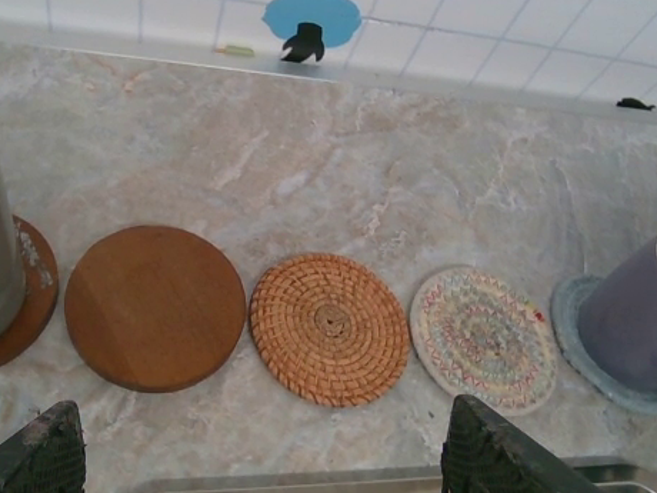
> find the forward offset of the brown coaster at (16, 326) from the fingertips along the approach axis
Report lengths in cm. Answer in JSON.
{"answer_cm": 18.5}
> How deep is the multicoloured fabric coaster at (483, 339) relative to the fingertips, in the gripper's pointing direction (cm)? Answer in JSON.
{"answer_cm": 23.5}
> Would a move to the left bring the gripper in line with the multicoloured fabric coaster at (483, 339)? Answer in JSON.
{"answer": false}
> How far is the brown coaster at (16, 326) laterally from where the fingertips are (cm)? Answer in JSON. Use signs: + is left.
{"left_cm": 13.7}
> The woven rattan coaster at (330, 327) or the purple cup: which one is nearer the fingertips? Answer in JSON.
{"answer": "woven rattan coaster"}
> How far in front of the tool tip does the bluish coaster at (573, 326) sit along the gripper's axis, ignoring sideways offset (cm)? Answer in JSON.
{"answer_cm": 25.7}
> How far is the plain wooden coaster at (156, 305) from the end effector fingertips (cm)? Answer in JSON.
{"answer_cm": 25.1}
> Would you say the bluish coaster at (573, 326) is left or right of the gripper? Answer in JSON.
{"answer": "right"}
